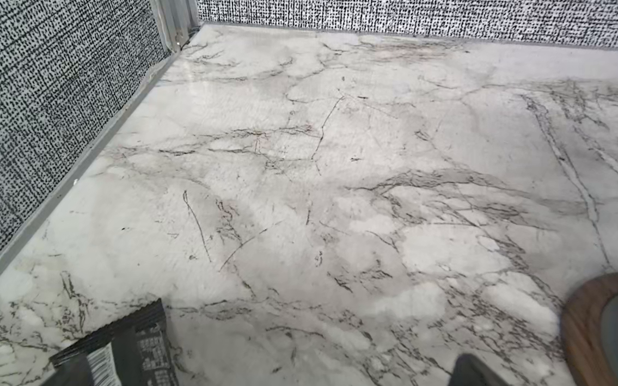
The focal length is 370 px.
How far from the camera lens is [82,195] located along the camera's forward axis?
251 mm

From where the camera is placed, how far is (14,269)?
0.214 metres

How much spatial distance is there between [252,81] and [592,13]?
1.146 ft

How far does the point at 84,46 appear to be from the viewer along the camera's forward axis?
0.333 metres

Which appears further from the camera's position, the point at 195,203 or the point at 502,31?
the point at 502,31

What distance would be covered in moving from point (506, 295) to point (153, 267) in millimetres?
199

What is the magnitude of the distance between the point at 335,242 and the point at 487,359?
9.2 cm

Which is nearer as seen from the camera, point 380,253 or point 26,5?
point 380,253

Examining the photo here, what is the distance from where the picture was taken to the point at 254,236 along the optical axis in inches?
9.19

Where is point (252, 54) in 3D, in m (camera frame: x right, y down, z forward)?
(-0.060, -0.137, 0.372)

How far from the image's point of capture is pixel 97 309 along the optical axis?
20.1 centimetres

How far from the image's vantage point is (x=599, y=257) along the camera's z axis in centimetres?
23.0

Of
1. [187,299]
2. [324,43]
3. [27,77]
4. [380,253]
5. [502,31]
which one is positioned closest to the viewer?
[187,299]

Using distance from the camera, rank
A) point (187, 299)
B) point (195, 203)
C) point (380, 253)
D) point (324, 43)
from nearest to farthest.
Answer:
point (187, 299)
point (380, 253)
point (195, 203)
point (324, 43)

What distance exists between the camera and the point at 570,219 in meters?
0.246

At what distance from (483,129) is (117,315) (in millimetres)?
283

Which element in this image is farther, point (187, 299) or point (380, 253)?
point (380, 253)

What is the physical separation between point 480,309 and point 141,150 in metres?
0.253

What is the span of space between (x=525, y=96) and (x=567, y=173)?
8.5 centimetres

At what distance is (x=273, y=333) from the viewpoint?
0.645 ft

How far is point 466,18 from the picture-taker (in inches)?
16.32

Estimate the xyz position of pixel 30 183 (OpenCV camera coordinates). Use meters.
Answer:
(-0.249, -0.008, 0.299)

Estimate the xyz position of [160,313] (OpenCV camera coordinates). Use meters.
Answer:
(-0.079, 0.059, 0.188)
